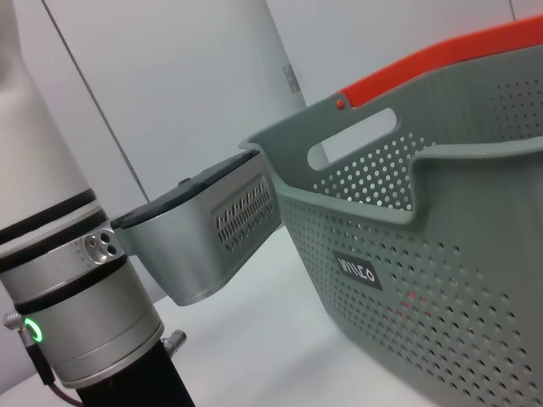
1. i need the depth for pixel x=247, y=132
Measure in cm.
about 81.8 cm
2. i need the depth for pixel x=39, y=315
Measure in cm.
about 26.4 cm
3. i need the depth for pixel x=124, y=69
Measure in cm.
about 73.8 cm
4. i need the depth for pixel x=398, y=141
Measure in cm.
about 54.6 cm
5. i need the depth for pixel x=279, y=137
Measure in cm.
about 49.7 cm
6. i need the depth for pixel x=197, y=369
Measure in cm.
about 53.6 cm
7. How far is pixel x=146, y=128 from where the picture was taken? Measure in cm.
about 76.5 cm
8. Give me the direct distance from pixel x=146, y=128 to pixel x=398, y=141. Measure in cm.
about 39.2 cm
